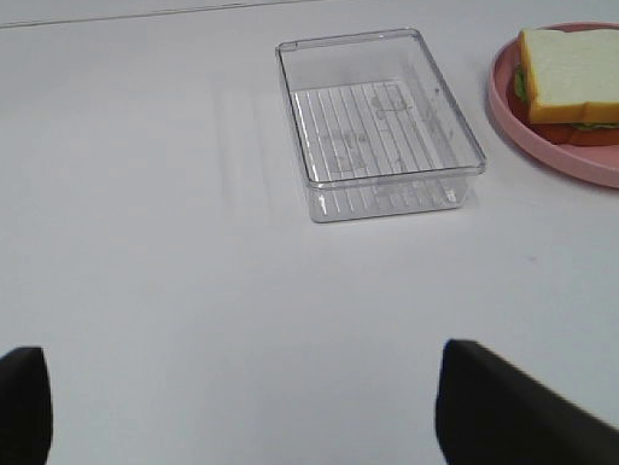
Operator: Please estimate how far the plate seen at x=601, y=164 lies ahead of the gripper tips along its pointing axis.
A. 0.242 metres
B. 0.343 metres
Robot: B
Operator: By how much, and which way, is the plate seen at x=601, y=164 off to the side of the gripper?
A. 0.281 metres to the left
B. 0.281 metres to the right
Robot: B
